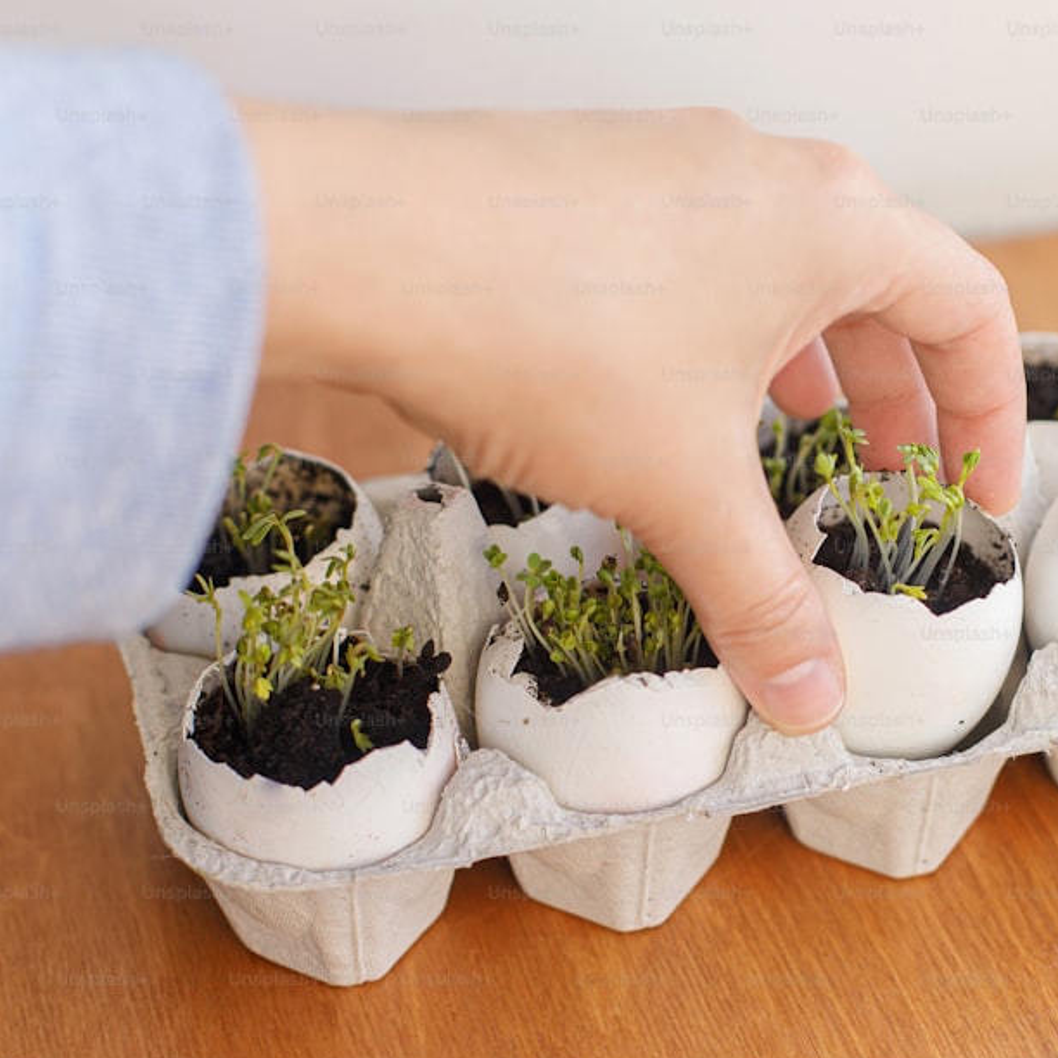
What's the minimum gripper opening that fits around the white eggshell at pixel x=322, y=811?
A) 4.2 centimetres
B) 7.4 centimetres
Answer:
A
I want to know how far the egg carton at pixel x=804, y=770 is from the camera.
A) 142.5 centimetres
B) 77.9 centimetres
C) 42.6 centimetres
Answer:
C
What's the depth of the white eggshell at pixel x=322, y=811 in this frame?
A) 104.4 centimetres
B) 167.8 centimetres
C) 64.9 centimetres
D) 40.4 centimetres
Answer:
D
